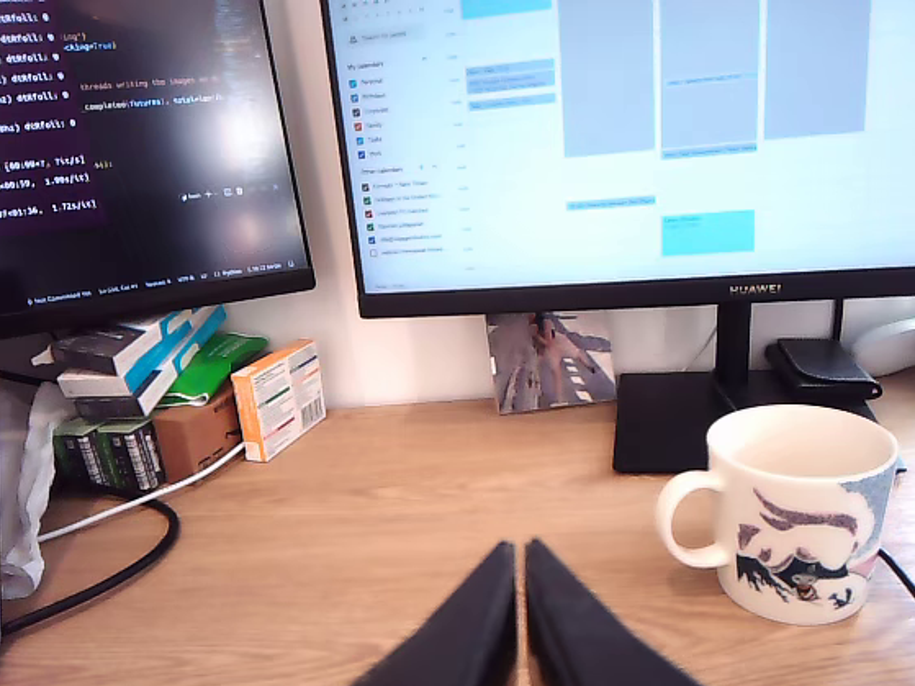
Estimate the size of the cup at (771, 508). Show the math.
True size ≈ 10.5 cm
Edge pixels: (746, 609), (797, 405)
Size in the image = √((797 − 746)² + (609 − 405)²) = 210 px
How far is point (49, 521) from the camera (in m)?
0.501
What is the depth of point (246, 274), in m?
0.552
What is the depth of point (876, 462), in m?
0.342
